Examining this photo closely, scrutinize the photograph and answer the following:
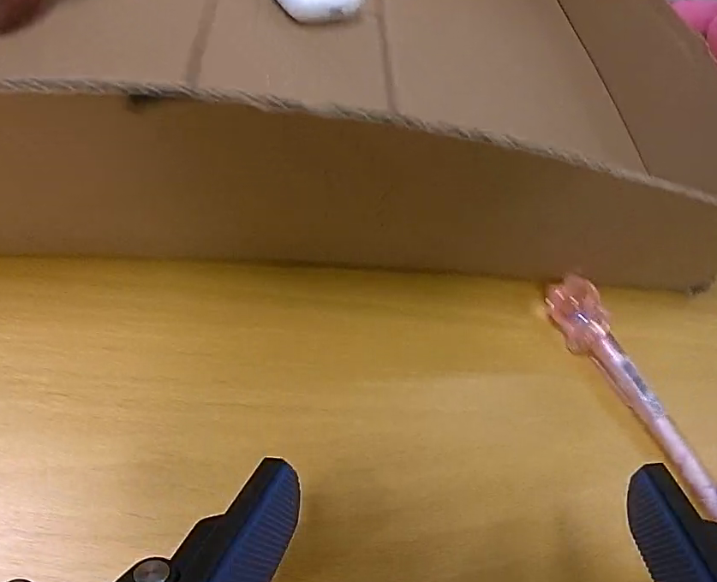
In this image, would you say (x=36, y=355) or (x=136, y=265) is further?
(x=136, y=265)

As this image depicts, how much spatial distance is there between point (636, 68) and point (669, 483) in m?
0.301

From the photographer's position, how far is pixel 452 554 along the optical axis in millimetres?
146

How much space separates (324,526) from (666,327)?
19.0 centimetres

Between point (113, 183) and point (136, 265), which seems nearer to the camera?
point (113, 183)

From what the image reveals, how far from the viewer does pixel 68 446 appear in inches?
5.08

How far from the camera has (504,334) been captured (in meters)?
0.193

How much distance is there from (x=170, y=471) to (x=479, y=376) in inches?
4.27

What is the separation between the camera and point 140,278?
0.524 feet

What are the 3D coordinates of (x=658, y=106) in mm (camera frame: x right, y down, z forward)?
(179, -119, 273)

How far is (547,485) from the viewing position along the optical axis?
0.547 ft

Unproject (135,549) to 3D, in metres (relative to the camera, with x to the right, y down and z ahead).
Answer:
(-0.064, 0.067, 0.122)

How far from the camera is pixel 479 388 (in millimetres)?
178

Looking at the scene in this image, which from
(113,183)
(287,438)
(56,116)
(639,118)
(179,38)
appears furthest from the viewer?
(639,118)

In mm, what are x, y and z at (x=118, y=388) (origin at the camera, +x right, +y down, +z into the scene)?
(-72, 27, 142)

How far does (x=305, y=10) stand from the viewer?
0.233 m

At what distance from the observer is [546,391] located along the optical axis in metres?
0.186

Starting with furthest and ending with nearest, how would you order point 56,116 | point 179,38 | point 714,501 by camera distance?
point 179,38 → point 714,501 → point 56,116

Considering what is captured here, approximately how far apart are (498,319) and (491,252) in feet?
0.100

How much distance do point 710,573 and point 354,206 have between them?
120 millimetres

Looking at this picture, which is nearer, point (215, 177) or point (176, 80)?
point (215, 177)

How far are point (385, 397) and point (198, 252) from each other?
7.6 cm

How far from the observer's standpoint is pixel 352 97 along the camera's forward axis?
0.733 ft
